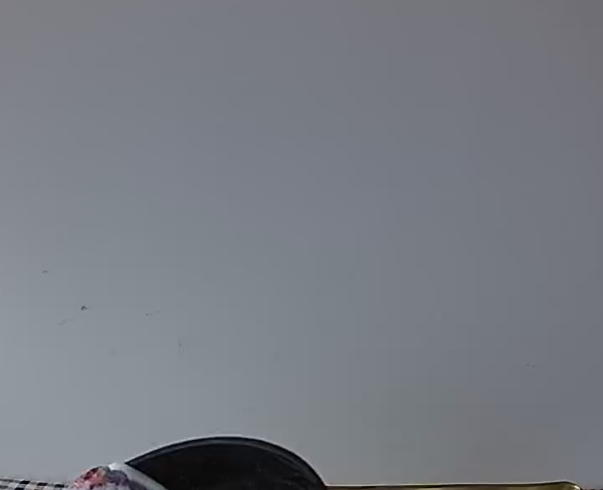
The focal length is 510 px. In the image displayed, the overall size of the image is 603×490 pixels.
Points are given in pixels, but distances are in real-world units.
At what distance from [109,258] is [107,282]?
16mm

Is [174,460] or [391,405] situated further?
[391,405]

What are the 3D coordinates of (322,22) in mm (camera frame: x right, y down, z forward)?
(23, -155, 335)

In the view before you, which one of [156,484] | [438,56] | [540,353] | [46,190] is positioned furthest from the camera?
[540,353]

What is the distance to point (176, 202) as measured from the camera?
1.070 feet

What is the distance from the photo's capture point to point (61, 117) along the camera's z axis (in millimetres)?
310

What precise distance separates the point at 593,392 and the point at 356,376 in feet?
0.76

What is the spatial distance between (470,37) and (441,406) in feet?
0.90

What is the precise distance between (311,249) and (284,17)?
0.16 metres

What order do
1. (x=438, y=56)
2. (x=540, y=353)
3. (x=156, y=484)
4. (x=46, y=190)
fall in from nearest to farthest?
(x=156, y=484) < (x=46, y=190) < (x=438, y=56) < (x=540, y=353)

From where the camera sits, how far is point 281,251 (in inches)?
13.34

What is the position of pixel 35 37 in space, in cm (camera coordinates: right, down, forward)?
(-16.7, -15.5, 30.3)

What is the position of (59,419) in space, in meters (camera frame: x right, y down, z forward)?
(-0.170, 0.120, 0.318)

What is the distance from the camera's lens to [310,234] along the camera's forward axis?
342 millimetres

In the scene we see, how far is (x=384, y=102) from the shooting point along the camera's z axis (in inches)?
13.56

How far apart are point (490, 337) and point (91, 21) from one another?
35.7 centimetres

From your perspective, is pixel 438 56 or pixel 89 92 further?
pixel 438 56

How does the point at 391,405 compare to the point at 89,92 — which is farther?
the point at 391,405

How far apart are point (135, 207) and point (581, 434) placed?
41.3 cm

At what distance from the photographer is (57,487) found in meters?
0.31

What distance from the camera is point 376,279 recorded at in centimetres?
35.1

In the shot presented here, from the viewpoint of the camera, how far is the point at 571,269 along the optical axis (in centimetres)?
37.9

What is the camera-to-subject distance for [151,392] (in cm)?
32.9
